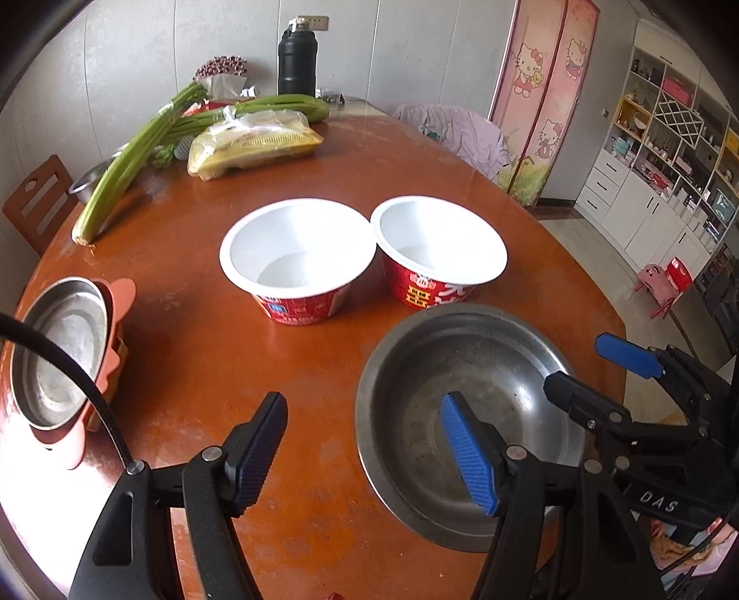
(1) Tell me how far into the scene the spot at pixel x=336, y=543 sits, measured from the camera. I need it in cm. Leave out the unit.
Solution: 12.2
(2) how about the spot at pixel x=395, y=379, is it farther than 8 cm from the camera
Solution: yes
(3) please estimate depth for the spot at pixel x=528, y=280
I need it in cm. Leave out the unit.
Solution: 26.5
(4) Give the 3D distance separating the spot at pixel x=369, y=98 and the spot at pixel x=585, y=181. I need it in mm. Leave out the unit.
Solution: 2469
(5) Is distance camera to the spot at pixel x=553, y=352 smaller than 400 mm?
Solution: yes
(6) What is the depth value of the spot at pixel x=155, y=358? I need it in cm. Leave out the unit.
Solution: 17.5
